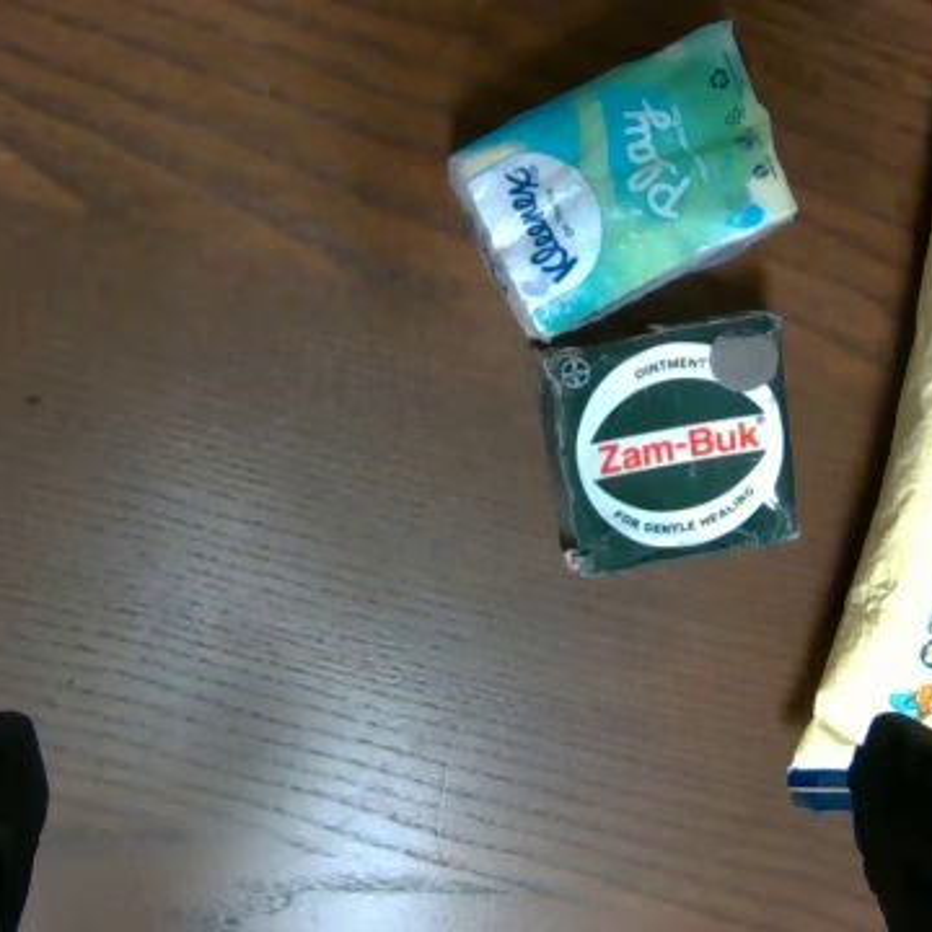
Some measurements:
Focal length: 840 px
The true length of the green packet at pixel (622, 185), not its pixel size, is 76 mm.
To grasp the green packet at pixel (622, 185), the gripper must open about 51 mm.
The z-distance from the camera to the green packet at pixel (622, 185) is 203 mm.
